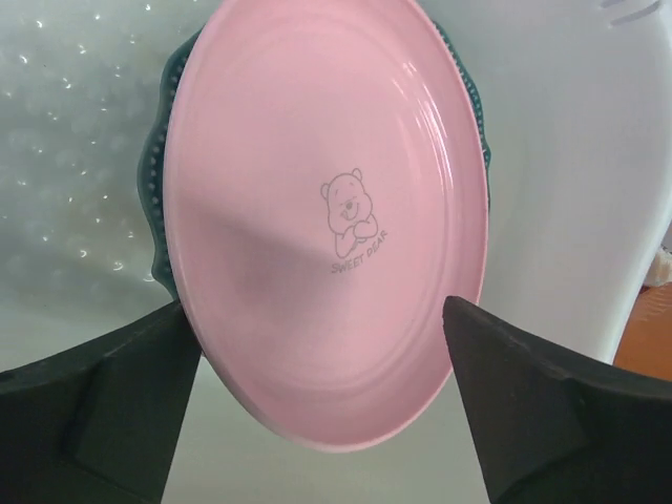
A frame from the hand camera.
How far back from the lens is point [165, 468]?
Roughly 11.6cm from the viewpoint.
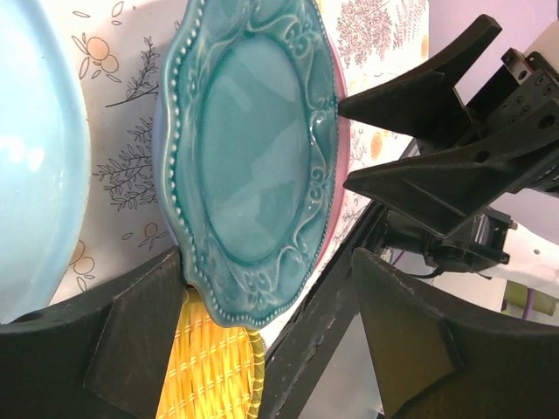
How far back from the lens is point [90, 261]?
Roughly 16.9cm from the viewpoint.
